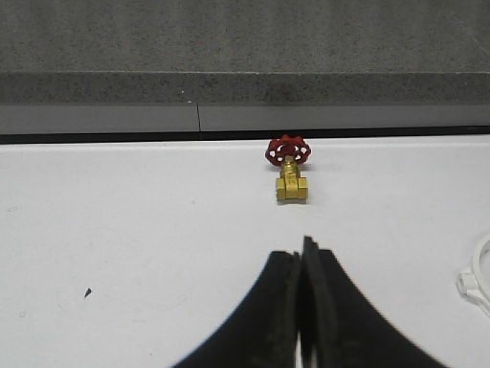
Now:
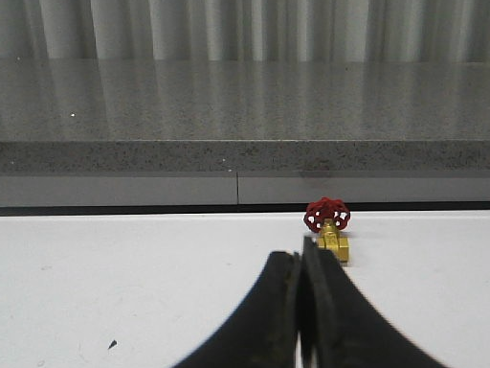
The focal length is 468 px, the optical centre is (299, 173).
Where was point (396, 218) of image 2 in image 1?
[355, 146]
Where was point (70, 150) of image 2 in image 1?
[17, 82]
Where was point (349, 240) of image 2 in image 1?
[308, 175]
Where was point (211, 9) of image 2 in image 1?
out of view
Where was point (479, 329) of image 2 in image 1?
[419, 268]
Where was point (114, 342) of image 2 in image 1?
[89, 290]
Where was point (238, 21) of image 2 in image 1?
out of view
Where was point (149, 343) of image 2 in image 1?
[122, 290]
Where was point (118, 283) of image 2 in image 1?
[86, 225]
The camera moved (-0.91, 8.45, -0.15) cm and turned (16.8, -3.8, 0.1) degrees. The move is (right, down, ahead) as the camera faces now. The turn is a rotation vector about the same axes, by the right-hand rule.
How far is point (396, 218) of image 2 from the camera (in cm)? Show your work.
Match in image 1: (355, 146)
Lens distortion: small
With the camera's turn undone = (355, 146) rotated by (-16.8, 3.8, -0.1) degrees = (389, 286)
Parallax in y = 286 − 218 = 68 px
Pixels from centre = 286 − 173 = 113 px
Depth = (focal length × move down − pixels from centre × move ahead) ÷ parallax = (468 × 8.45 − 113 × (-0.15)) ÷ 68 = (3954.6 − (-16.95)) ÷ 68 = 3971.55 ÷ 68 = 58.4 cm
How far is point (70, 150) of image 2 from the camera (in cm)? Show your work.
Match in image 1: (17, 82)
Lens distortion: small
With the camera's turn undone = (17, 82) rotated by (-16.8, 3.8, -0.1) degrees = (61, 222)
Parallax in y = 222 − 150 = 72 px
Pixels from centre = 222 − 173 = 49 px
Depth = (focal length × move down − pixels from centre × move ahead) ÷ parallax = (468 × 8.45 − 49 × (-0.15)) ÷ 72 = (3954.6 − (-7.35)) ÷ 72 = 3961.95 ÷ 72 = 55.0 cm
